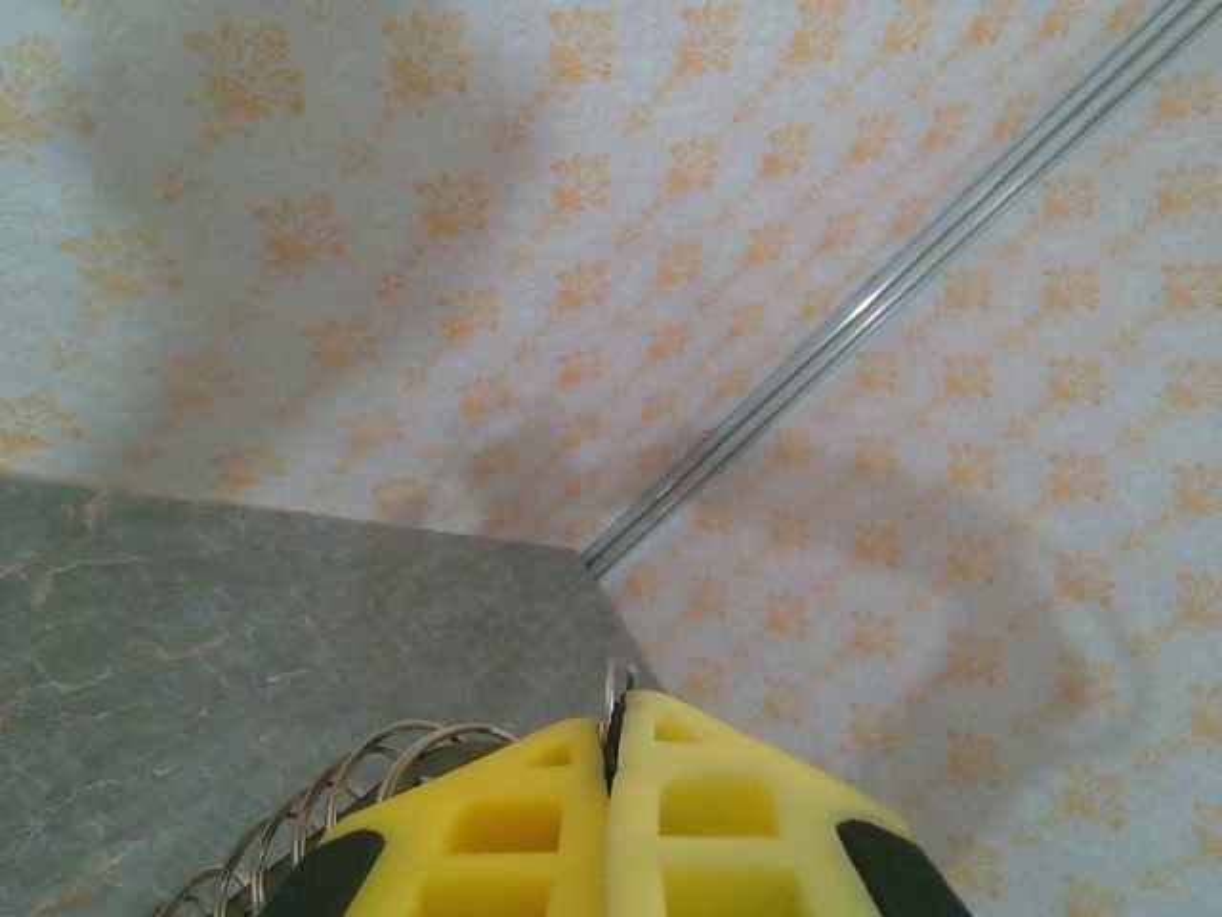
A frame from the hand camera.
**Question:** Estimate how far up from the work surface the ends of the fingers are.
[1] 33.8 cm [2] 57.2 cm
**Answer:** 1

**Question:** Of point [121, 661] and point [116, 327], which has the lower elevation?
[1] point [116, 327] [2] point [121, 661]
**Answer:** 2

